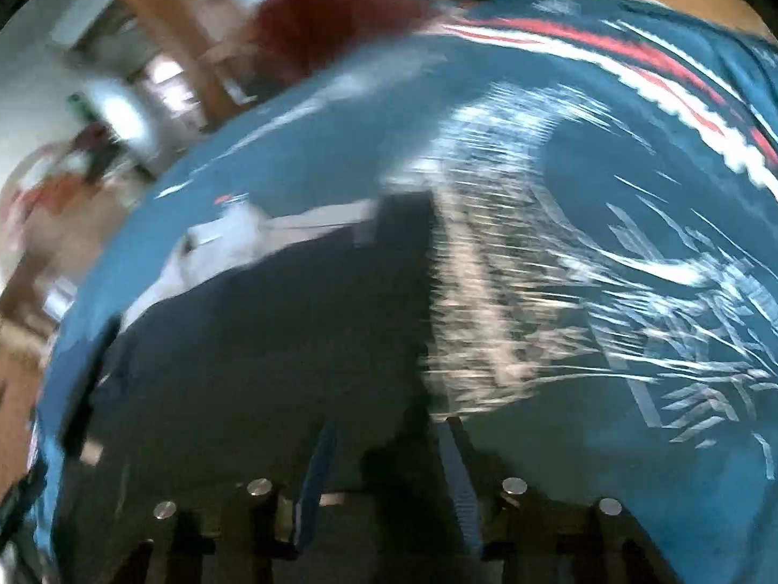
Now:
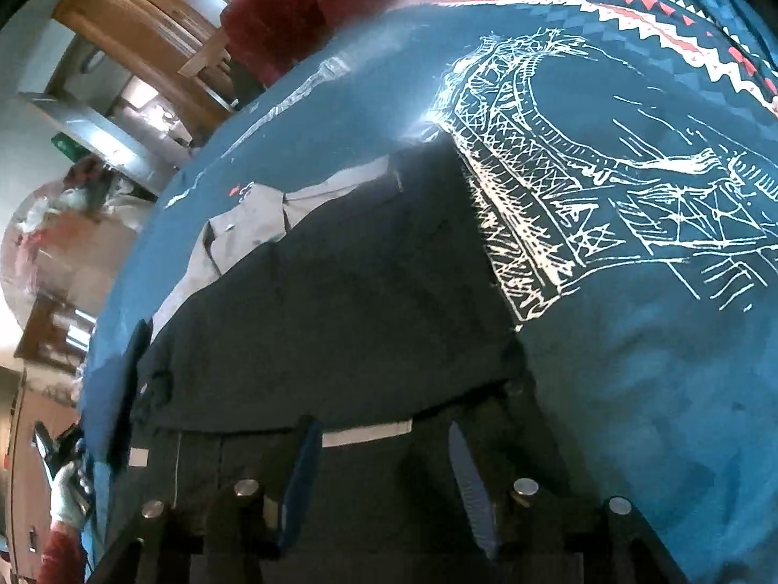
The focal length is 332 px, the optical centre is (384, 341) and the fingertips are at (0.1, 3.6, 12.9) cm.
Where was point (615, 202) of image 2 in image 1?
[588, 303]
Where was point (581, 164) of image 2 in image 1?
[562, 252]
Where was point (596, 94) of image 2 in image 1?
[598, 170]
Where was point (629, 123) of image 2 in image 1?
[625, 210]
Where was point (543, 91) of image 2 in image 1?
[541, 158]
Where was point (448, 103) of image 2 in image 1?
[439, 153]
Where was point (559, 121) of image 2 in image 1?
[550, 197]
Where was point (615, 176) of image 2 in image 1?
[596, 271]
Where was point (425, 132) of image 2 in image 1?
[409, 181]
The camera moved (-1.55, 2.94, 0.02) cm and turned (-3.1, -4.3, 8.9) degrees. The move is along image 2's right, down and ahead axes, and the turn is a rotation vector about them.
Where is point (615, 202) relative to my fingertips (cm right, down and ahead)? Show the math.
In image 1: (588, 303)
Lens distortion: too large to triangulate
Depth by eye ≈ 12.8 cm
Right of the camera ≈ 11.8 cm
Down from the camera ≈ -7.1 cm
Offset = (right, down, depth) − fingertips = (11.8, -7.1, 12.8) − (0.1, 3.6, 12.9) = (11.7, -10.7, -0.1) cm
Would closing now pinch that exact spot? no
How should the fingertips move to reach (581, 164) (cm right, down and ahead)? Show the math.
In image 1: (562, 252)
Lens distortion: too large to triangulate
Depth by eye ≈ 14.4 cm
Right of the camera ≈ 11.2 cm
Down from the camera ≈ -10.0 cm
Offset = (right, down, depth) − fingertips = (11.2, -10.0, 14.4) − (0.1, 3.6, 12.9) = (11.1, -13.6, 1.5) cm
Would closing now pinch that exact spot? no
